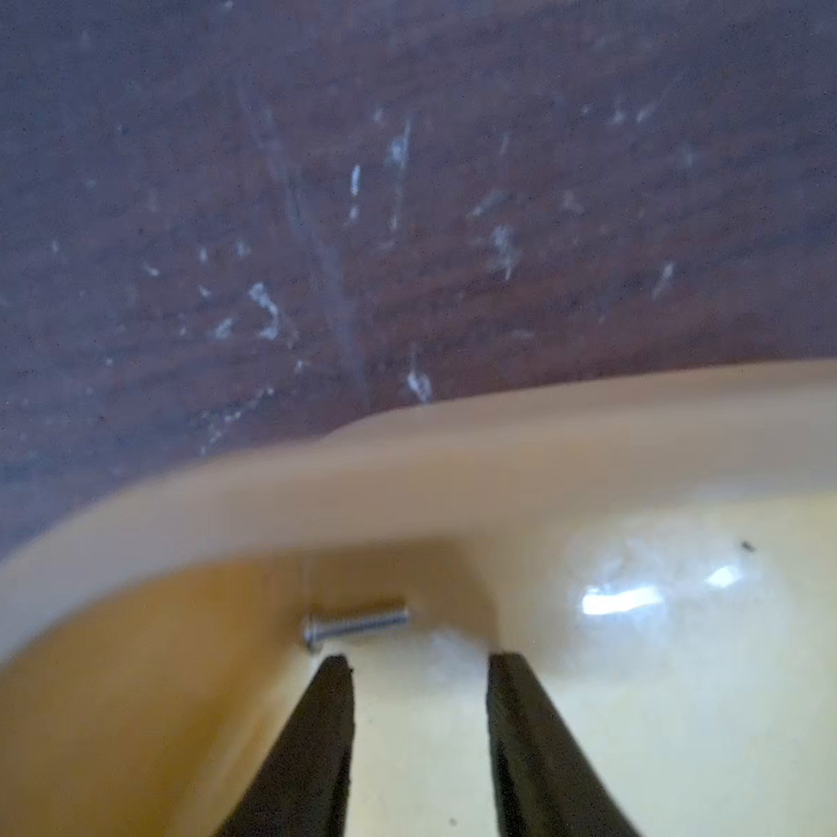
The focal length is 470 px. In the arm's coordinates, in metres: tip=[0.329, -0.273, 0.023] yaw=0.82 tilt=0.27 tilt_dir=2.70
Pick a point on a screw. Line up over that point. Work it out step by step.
Screw: at (353, 628)
Going straight down, the gripper lands at: (417, 645)
Error right in the picture: about -0.015 m
Error up in the picture: about 0.003 m
Picture right, in the arm's axes = (cos(yaw), sin(yaw)) = (cos(0.82), sin(0.82)) = (0.682, 0.731)
Picture up, in the arm's axes = (-sin(yaw), cos(yaw)) = (-0.731, 0.682)
Move = error right * picture right + error up * picture up = -0.015 * (0.682, 0.731) + 0.003 * (-0.731, 0.682) = (-0.012, -0.009) m
Goal = tip + move = (0.329, -0.273) + (-0.012, -0.009) = (0.317, -0.282) m
Length of the move = sqrt((-0.012)^2 + (-0.009)^2) = 0.015 m
Lined up before the move (within 0.02 m)? 0.015 < 0.02, so yes
